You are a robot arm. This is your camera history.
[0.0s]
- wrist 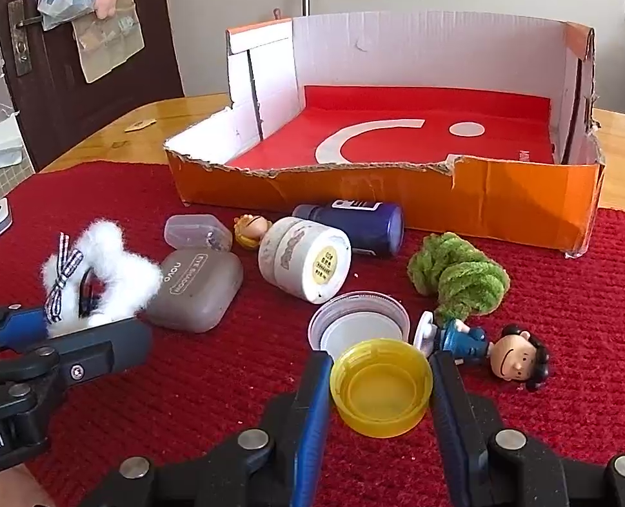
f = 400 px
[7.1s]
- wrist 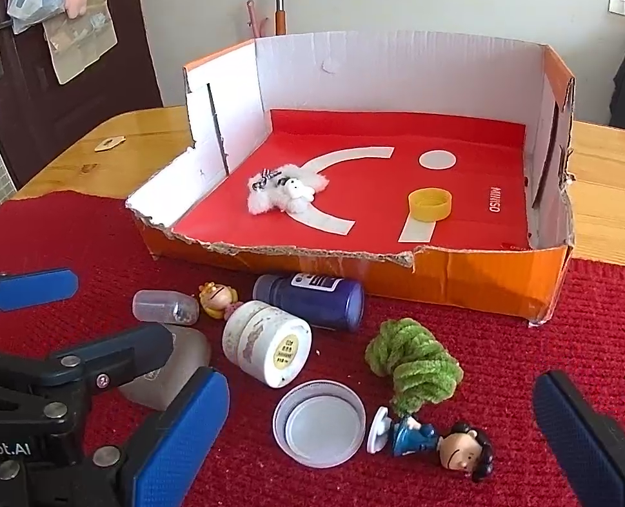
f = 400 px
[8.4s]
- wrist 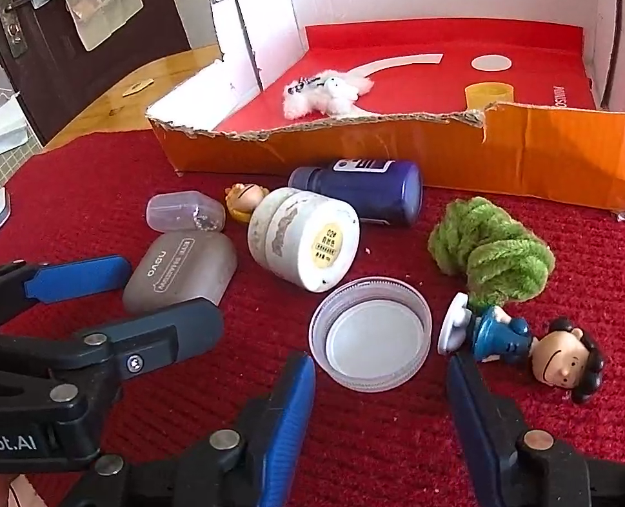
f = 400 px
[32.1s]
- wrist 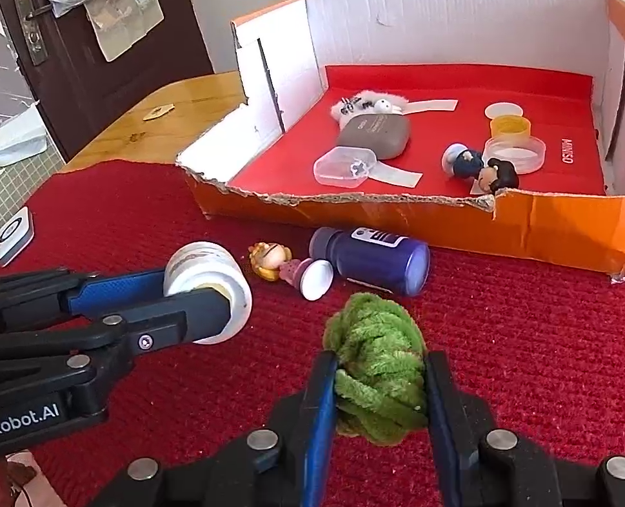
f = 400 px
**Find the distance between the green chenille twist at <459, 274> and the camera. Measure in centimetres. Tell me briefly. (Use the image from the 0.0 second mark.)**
Estimated at 14.8 centimetres.

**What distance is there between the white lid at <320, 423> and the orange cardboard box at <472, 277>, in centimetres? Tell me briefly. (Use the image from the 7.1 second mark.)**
Best guess: 9.8 centimetres.

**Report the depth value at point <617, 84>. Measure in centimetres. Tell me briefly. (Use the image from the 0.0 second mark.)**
It's roughly 92.6 centimetres from the lens.

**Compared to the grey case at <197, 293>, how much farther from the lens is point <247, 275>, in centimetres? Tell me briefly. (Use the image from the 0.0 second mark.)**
Around 3.3 centimetres, I think.

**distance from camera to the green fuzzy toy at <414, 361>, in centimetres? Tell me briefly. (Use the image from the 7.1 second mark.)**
About 16.3 centimetres from the camera.

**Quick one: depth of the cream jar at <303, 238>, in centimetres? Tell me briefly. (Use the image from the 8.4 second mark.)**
Approximately 13.7 centimetres.

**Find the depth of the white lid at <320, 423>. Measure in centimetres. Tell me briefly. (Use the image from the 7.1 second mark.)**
Roughly 16.9 centimetres from the viewpoint.

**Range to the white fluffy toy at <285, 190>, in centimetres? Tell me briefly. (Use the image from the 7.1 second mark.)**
Its depth is about 28.9 centimetres.

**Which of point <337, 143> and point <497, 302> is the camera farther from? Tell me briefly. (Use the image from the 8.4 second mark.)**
Point <337, 143> is deeper.

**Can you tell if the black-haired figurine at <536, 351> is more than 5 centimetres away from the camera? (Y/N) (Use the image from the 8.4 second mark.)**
Y

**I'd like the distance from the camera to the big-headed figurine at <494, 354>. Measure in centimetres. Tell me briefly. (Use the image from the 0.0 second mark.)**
Its depth is about 13.1 centimetres.

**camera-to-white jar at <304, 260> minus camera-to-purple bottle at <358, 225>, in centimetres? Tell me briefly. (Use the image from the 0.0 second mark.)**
Depth difference is -2.8 centimetres.

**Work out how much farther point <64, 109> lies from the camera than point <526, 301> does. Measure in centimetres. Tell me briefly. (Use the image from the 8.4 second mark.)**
98.0 centimetres.

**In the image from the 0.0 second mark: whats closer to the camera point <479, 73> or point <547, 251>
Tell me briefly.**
It's point <547, 251>.

